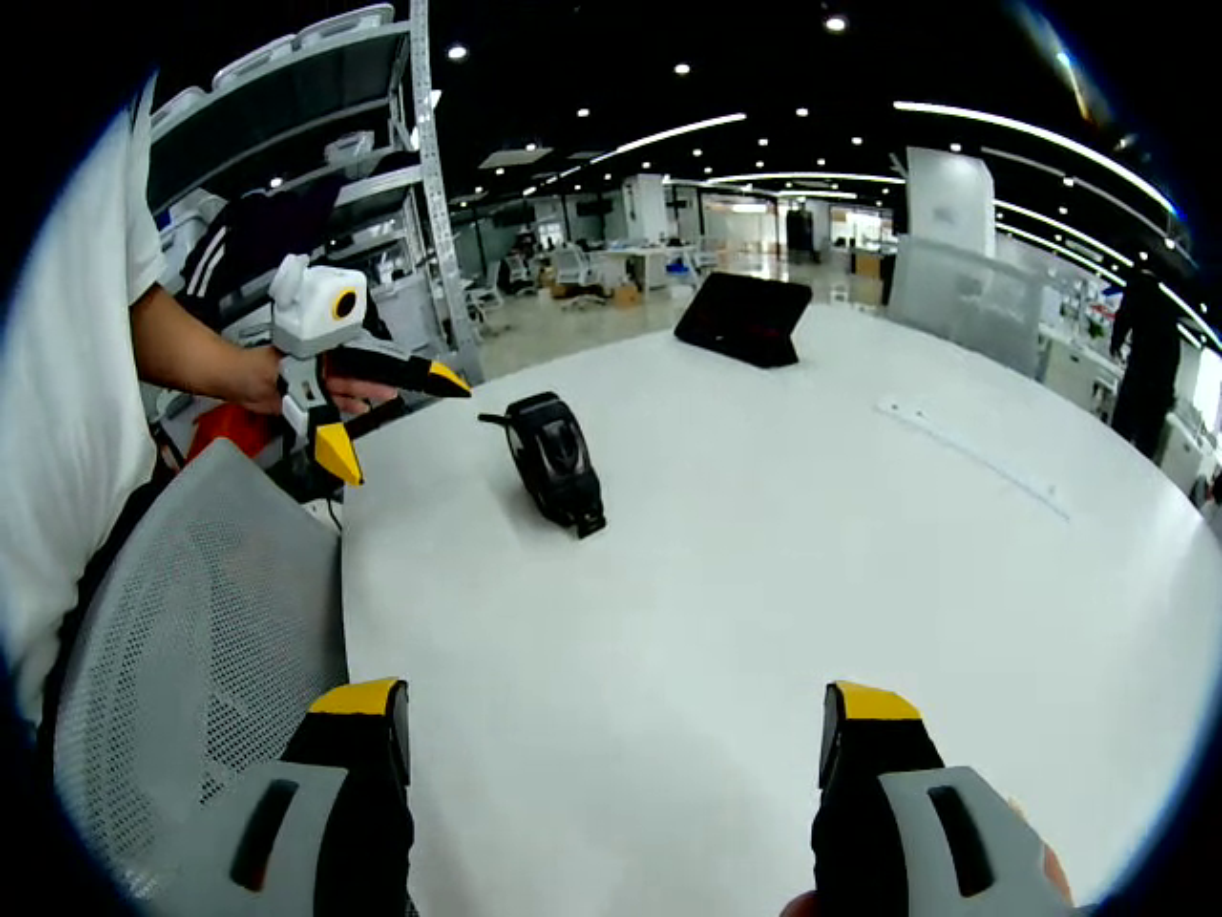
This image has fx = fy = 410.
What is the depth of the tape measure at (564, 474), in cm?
30.4
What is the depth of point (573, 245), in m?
4.589
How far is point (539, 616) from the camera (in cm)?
23.4
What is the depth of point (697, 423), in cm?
40.3
